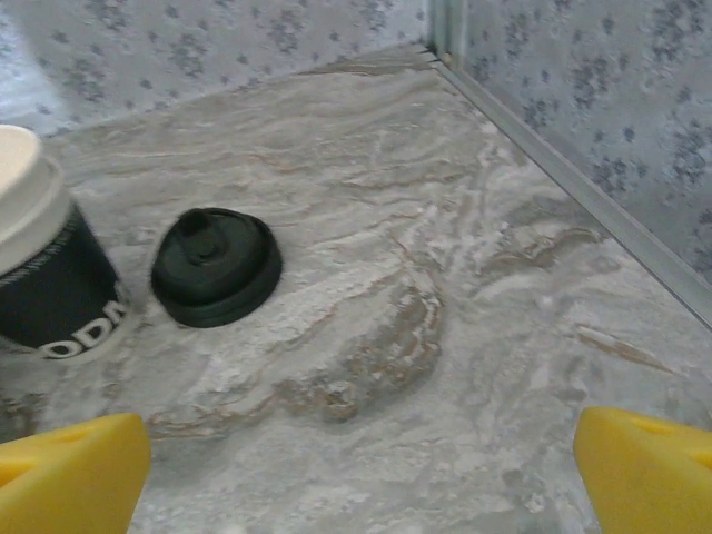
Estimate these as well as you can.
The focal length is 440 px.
The distance between the camera and point x=241, y=30 comes out to 497mm.
Between point x=77, y=490 and point x=681, y=183, the object deeper in the scene is point x=681, y=183.
Looking at point x=191, y=90 and point x=337, y=145, the camera sits closer to point x=337, y=145.
Looking through the camera, point x=157, y=362 is about 271mm away.
Relative to the camera, point x=497, y=187 sits at a depth of 344mm.
